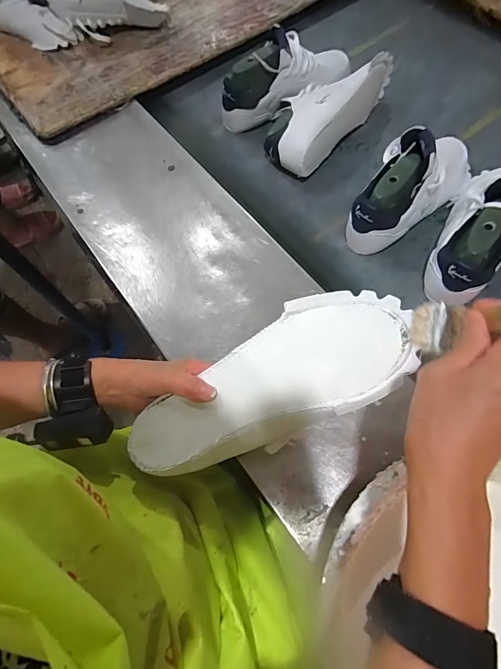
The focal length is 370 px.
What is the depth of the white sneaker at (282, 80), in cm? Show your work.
Edges: (223, 122), (344, 52)
Real size across the line of sight ≈ 25.9 cm
Apparent size = √((344 - 223)² + (122 - 52)²) = 140 px
Depth = focal length · real size / apparent size = 370 · 25.9 / 140 = 68.5 cm
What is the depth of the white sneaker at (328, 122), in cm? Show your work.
Edges: (272, 163), (388, 52)
Real size across the line of sight ≈ 29.8 cm
Apparent size = √((388 - 272)² + (163 - 52)²) = 161 px
Depth = focal length · real size / apparent size = 370 · 29.8 / 161 = 68.5 cm
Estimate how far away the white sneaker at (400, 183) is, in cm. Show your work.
Edges: (345, 240), (467, 148)
Real size across the line of sight ≈ 24.1 cm
Apparent size = √((467 - 345)² + (240 - 148)²) = 153 px
Depth = focal length · real size / apparent size = 370 · 24.1 / 153 = 58.3 cm
